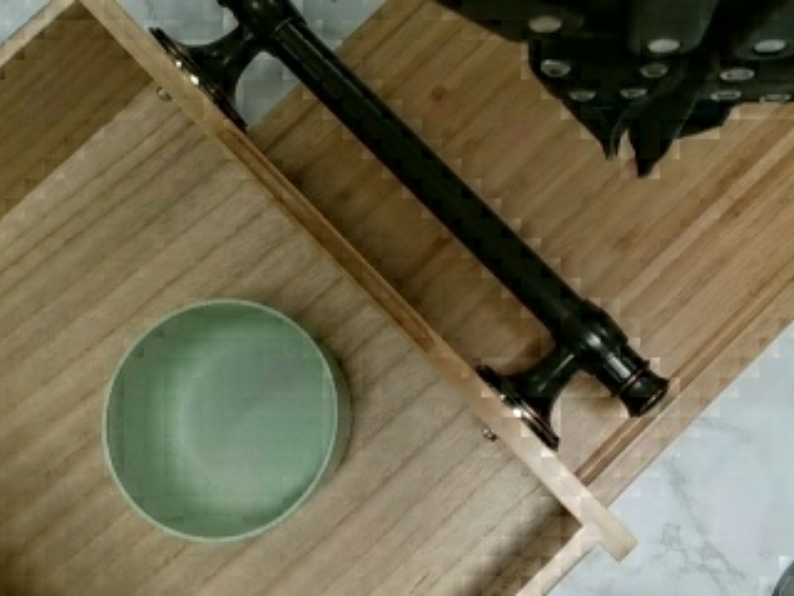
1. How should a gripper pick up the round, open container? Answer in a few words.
Pinch its rim gently.
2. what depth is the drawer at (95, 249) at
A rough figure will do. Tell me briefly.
About 43 centimeters.
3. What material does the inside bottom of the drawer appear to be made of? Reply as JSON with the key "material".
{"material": "wood"}
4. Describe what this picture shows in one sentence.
A round green bowl sits inside an open wooden drawer with a black bar handle, while a dark gripper is visible at the top edge.
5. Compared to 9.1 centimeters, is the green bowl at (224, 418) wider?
Yes.
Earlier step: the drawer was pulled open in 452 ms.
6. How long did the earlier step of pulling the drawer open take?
Pulling the drawer open took 452 ms.
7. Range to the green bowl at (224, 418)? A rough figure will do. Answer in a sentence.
It's about 40 centimeters away.
